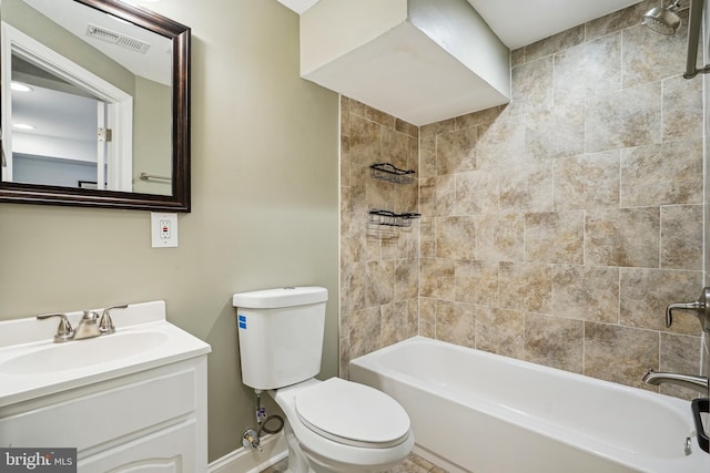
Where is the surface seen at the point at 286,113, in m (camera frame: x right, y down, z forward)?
(-0.37, -0.66, 1.81)

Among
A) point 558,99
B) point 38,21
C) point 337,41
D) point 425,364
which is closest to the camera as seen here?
point 38,21

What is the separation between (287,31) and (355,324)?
5.69 ft

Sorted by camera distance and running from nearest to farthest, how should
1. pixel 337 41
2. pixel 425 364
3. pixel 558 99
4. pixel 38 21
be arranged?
pixel 38 21 → pixel 337 41 → pixel 558 99 → pixel 425 364

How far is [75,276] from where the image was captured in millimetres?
1188

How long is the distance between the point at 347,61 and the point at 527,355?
6.50ft

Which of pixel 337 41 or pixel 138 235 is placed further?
pixel 337 41

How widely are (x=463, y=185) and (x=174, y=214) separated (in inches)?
71.4

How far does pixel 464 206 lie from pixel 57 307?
7.25 feet

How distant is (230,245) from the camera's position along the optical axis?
5.20 feet

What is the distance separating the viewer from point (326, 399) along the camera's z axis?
144 centimetres

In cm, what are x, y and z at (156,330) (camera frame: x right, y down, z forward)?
(-73, 35, 124)

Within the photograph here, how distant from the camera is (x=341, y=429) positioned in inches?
48.3

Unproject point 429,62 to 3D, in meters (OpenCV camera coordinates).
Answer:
(0.37, -0.87, 1.67)

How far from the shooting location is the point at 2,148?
1.04 meters

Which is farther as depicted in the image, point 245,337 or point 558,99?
point 558,99

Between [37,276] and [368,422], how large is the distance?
126cm

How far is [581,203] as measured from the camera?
1852mm

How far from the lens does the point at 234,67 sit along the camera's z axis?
1.60 metres

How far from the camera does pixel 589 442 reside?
1.30m

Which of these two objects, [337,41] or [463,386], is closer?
[337,41]

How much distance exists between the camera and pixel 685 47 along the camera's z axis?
157 cm

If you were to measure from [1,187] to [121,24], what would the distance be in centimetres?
73
